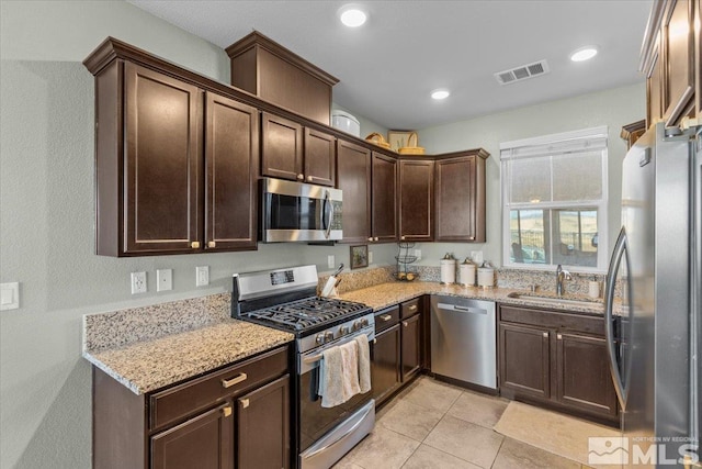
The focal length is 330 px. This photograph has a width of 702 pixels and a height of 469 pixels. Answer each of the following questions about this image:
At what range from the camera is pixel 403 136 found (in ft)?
13.4

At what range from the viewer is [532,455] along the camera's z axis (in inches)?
90.0

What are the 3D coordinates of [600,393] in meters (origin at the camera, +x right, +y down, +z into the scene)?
(1.97, 1.26, 2.58)

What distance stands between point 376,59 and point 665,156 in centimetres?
202

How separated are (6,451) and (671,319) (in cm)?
267

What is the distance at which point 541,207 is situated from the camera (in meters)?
3.44

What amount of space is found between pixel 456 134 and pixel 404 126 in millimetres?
644

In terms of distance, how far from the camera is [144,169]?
5.30ft

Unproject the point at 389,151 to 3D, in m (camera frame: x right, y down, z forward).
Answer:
(0.42, -0.90, 3.55)

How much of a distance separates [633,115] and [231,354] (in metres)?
3.80

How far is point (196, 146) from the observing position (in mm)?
1816

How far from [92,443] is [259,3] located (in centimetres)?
257

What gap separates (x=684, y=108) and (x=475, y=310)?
225cm

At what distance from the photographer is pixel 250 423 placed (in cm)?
171

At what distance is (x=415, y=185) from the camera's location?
12.2 feet

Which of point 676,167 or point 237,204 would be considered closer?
point 676,167

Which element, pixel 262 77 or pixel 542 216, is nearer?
pixel 262 77

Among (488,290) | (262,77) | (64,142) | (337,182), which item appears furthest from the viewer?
(488,290)

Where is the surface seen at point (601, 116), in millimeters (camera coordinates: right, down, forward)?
(2364, -1107, 3082)

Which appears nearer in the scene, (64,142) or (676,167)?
(676,167)

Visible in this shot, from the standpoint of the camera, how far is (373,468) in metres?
2.16

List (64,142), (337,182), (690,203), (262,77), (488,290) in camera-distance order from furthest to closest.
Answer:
(488,290)
(337,182)
(262,77)
(64,142)
(690,203)

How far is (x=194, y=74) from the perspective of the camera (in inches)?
70.6
